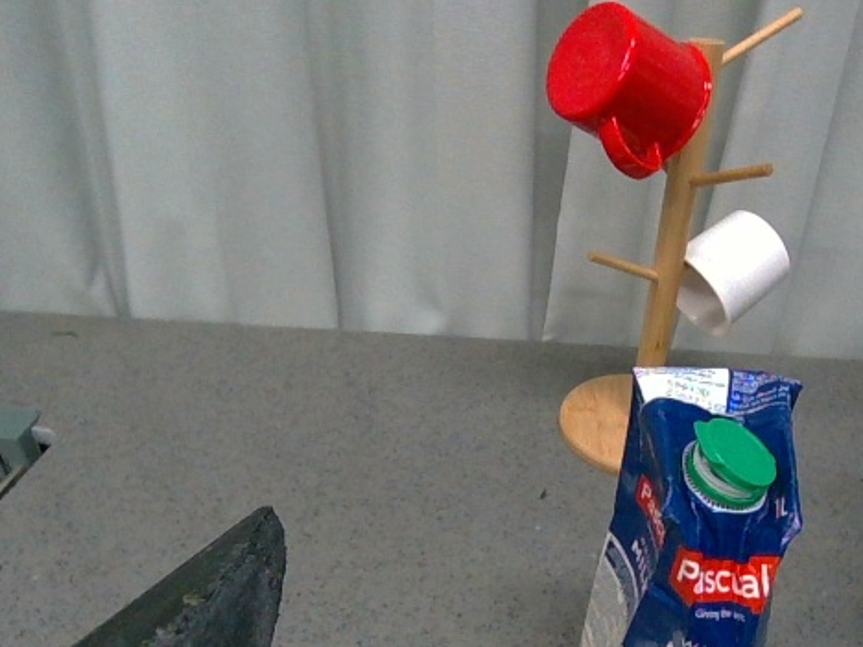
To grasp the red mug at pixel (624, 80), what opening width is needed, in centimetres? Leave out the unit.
6.7
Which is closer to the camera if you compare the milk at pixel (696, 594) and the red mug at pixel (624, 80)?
milk
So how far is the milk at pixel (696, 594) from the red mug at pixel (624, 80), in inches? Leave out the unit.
10.7
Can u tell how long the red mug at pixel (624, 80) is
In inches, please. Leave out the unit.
3.7
